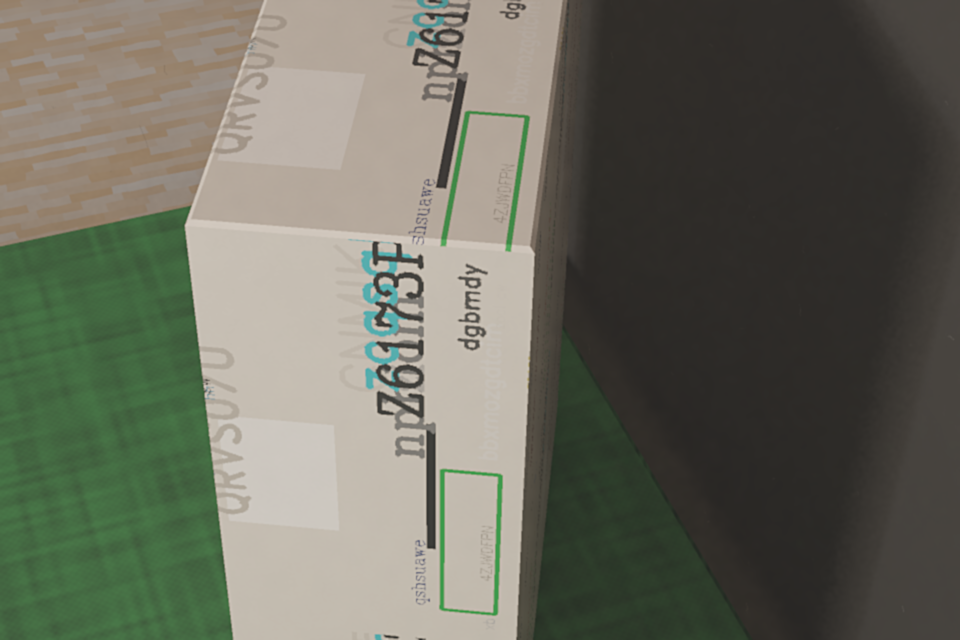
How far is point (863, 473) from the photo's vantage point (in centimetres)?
45.7

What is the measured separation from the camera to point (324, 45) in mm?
334

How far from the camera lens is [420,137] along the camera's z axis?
314 millimetres

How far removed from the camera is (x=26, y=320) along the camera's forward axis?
587 millimetres

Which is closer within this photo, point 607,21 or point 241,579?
point 241,579

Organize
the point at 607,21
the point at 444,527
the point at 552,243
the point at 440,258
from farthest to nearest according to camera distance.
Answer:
the point at 607,21 → the point at 552,243 → the point at 444,527 → the point at 440,258

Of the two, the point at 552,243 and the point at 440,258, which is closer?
the point at 440,258

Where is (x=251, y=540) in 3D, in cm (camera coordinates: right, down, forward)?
(-4.3, 4.1, 34.7)

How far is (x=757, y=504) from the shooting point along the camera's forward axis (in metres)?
0.524

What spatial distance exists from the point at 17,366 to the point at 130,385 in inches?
1.44

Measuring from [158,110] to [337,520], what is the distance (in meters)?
1.599

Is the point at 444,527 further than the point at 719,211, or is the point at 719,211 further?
the point at 719,211

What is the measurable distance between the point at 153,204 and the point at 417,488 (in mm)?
1484

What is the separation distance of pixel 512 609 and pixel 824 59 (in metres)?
0.155

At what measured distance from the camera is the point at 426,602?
1.162 feet

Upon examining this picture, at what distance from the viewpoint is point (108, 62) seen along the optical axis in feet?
6.408

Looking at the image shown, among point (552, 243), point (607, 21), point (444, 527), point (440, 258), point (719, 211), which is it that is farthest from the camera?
point (607, 21)

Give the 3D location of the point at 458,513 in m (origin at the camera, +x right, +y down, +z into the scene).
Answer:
(-0.004, 0.035, 0.336)

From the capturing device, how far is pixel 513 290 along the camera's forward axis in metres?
0.299

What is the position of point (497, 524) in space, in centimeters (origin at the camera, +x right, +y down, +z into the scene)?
(0.3, 3.7, 33.7)

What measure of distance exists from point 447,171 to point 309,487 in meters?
0.067

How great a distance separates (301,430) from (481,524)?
0.125 feet

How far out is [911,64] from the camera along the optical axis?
39.2cm
